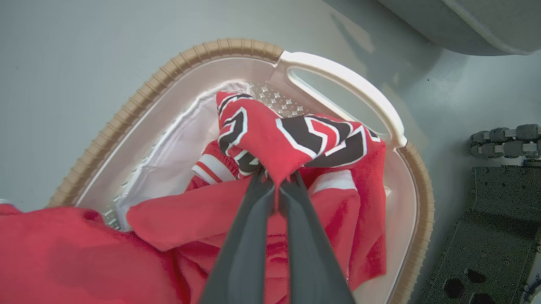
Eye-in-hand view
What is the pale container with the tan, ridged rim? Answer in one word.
Basket
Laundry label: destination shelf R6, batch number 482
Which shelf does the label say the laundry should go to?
Shelf R6
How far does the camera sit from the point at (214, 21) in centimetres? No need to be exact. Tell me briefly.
29 centimeters or so.
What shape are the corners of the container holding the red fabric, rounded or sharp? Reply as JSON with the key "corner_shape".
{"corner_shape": "rounded"}
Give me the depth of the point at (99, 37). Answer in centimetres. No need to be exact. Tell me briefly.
26 centimeters.
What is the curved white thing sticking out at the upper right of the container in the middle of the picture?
It is a handle.
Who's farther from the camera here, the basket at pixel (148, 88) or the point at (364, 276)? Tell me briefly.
Looks like the point at (364, 276).
